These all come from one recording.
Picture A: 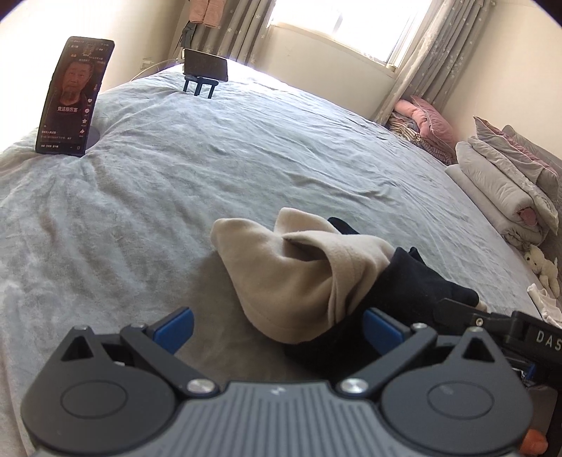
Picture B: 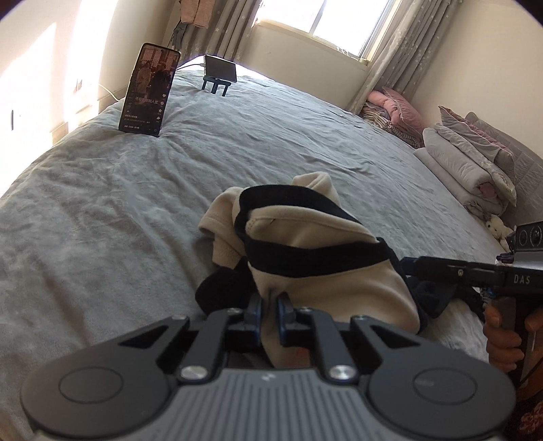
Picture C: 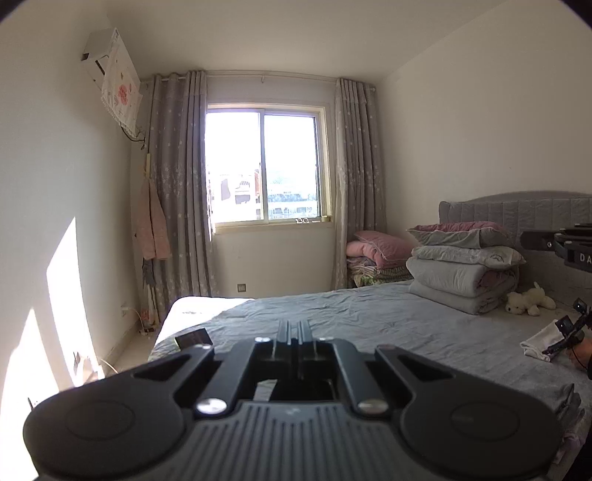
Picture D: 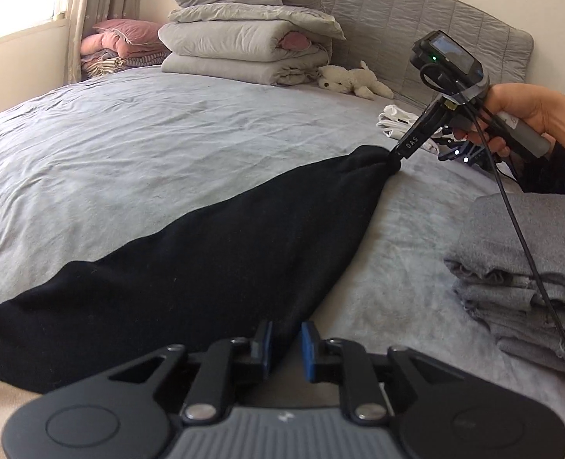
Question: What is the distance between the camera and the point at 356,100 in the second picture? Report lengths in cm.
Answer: 226.3 centimetres.

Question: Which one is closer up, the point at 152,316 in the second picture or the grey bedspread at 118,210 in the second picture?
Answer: The point at 152,316 in the second picture.

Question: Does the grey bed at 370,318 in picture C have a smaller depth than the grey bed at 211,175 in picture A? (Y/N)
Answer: N.

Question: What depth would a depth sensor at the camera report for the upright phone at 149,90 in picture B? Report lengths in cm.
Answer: 33.8 centimetres.

